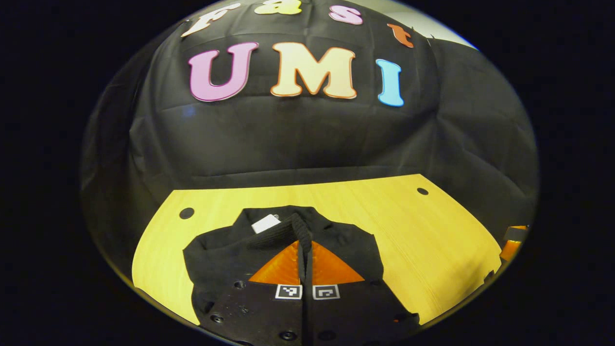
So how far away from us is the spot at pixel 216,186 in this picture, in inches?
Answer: Roughly 24.0 in.
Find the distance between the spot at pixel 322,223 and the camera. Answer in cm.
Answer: 31.2 cm from the camera.
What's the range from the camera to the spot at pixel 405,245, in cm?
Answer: It's roughly 25.8 cm from the lens.
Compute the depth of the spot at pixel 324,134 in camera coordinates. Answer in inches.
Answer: Looks like 23.1 in.
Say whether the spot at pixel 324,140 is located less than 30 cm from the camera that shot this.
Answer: Nope
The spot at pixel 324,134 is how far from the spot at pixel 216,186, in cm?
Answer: Somewhere around 53.6 cm.
